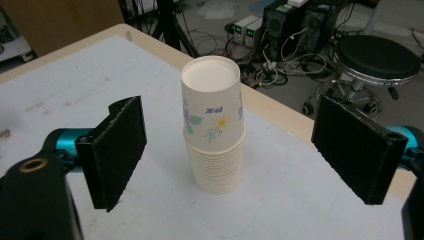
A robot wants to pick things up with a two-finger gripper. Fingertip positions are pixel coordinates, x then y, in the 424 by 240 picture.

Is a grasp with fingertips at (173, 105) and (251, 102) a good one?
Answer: Yes

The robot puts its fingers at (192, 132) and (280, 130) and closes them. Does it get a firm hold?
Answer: No

